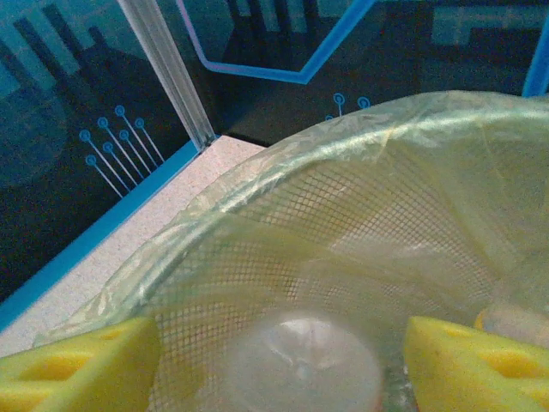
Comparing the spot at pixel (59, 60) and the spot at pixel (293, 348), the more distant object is the spot at pixel (59, 60).
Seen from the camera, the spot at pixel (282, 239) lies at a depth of 156 millimetres.
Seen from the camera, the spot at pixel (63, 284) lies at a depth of 518 millimetres.
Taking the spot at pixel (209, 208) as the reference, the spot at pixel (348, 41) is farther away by 254 millimetres.
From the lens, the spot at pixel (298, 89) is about 485 millimetres away.
